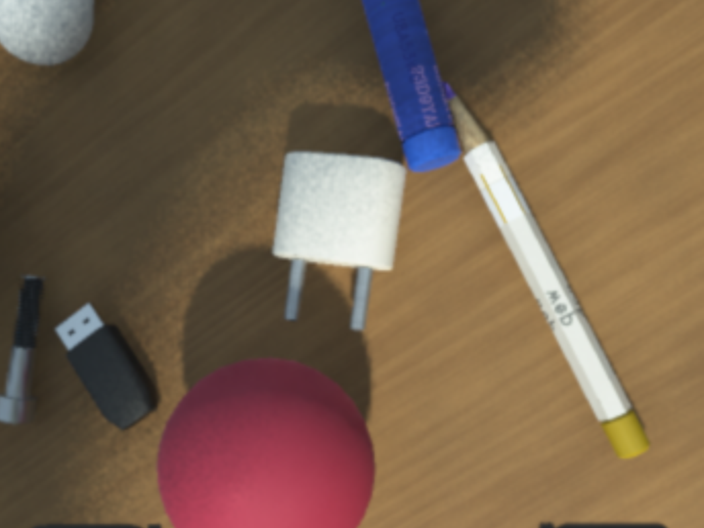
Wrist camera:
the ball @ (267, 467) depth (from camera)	174 millimeters
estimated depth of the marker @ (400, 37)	218 millimeters
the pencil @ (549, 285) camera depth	213 millimeters
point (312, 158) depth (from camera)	212 millimeters
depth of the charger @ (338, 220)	209 millimeters
